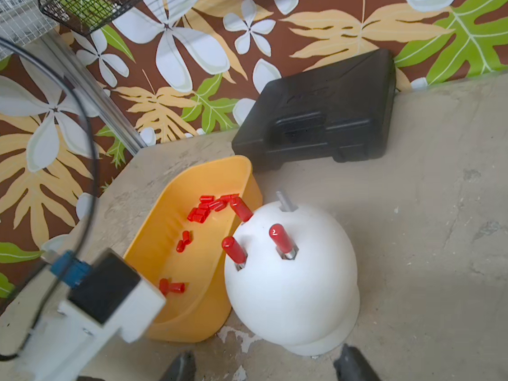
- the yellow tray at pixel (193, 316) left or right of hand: left
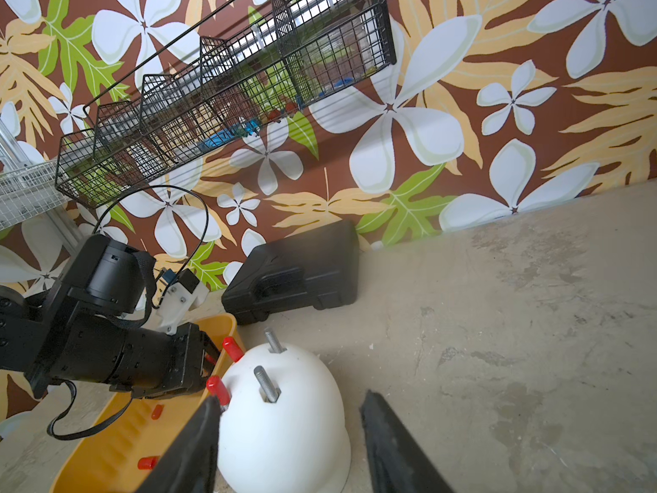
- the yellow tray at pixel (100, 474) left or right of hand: left
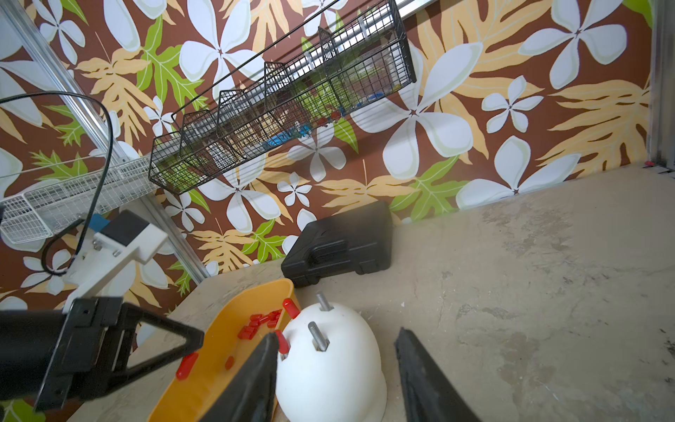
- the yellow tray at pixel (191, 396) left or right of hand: left
